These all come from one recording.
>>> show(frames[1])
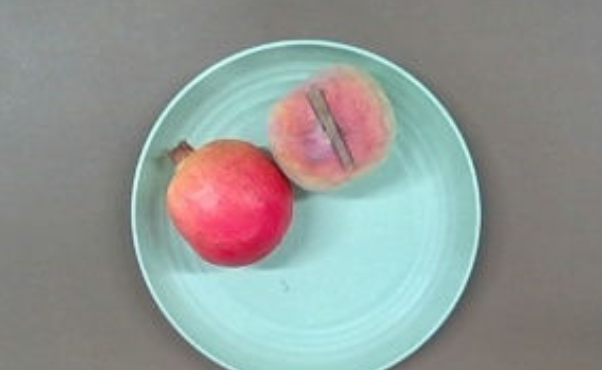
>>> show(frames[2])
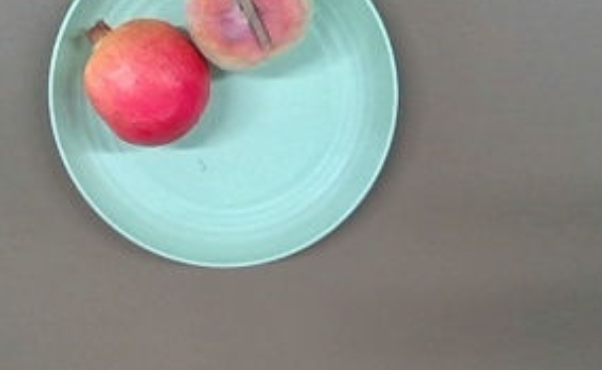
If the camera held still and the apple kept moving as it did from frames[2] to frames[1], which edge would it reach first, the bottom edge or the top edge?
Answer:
the bottom edge
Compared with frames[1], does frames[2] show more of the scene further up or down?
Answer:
down
